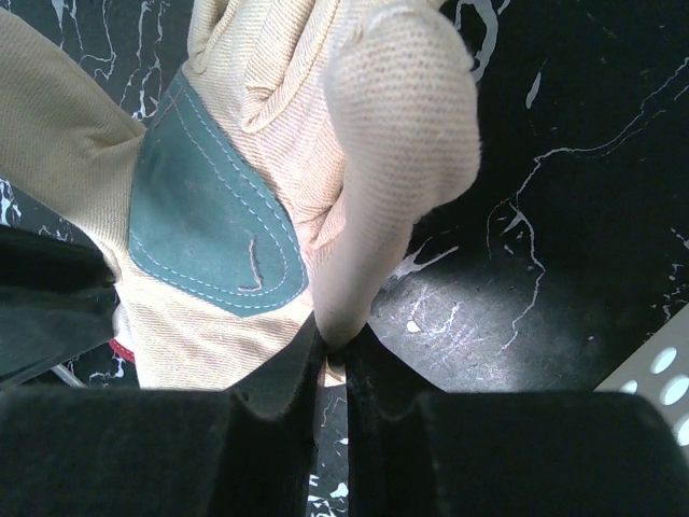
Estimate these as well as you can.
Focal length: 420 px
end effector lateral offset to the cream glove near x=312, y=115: Left by 0.6 centimeters.
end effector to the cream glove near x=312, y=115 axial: 2.0 centimeters.
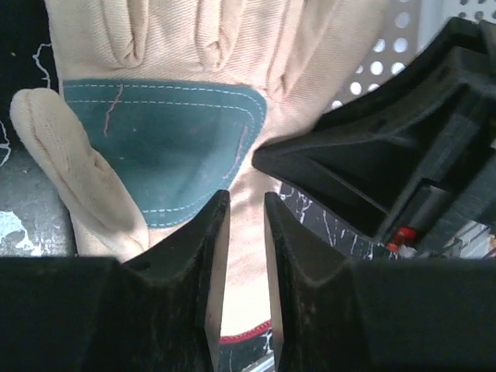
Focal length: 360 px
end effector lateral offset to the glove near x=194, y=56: Left by 2.3 centimeters.
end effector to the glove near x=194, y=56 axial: 4.9 centimeters.
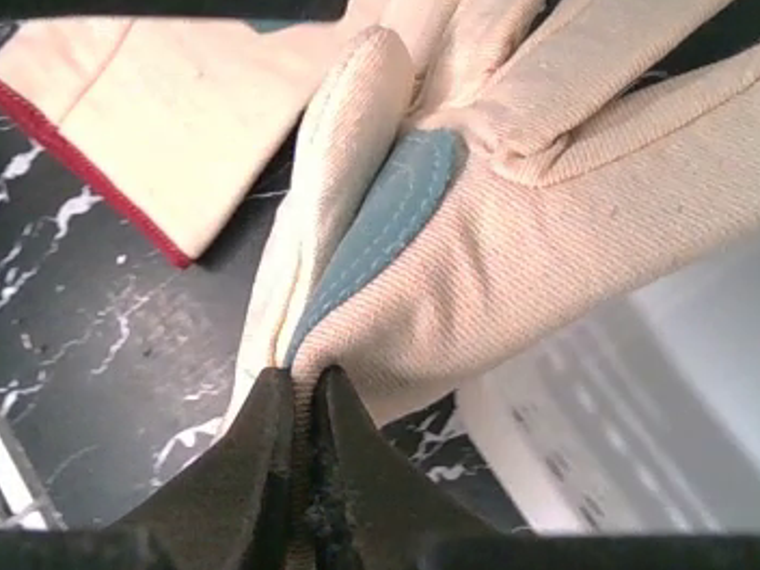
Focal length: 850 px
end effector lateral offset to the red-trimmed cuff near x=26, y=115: Left by 11.8 centimeters.
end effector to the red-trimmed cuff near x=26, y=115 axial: 18.9 centimeters.
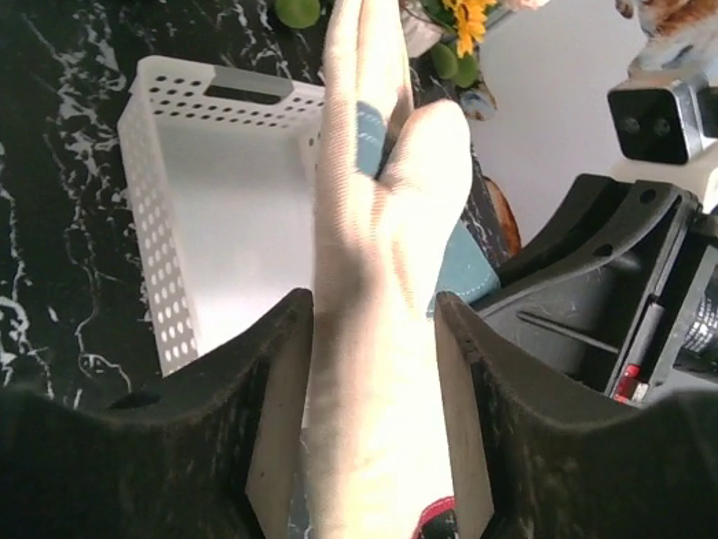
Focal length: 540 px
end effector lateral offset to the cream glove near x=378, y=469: Right by 0.2 centimeters.
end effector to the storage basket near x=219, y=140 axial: 32.2 centimeters.
